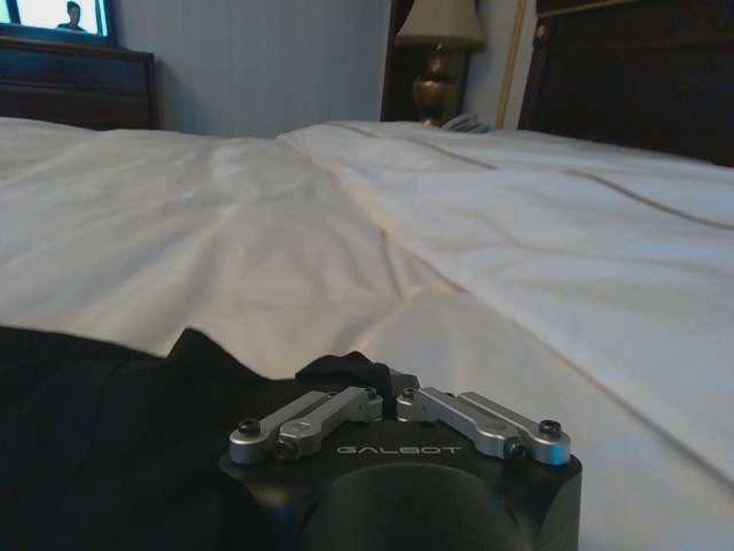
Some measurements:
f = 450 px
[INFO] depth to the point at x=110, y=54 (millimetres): 2366
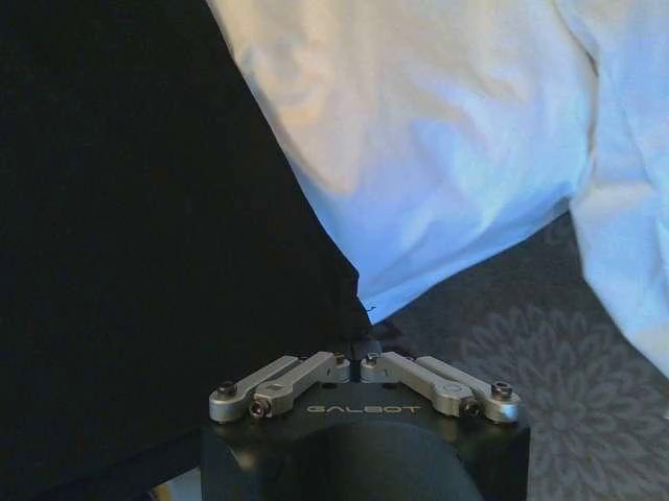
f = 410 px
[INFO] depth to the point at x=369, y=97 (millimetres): 267
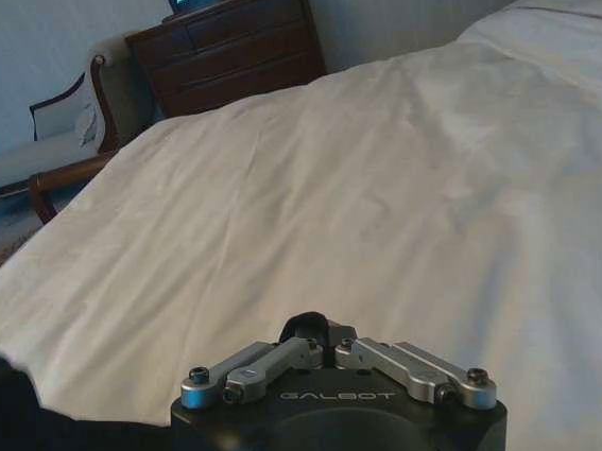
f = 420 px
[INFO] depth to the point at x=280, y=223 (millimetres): 607
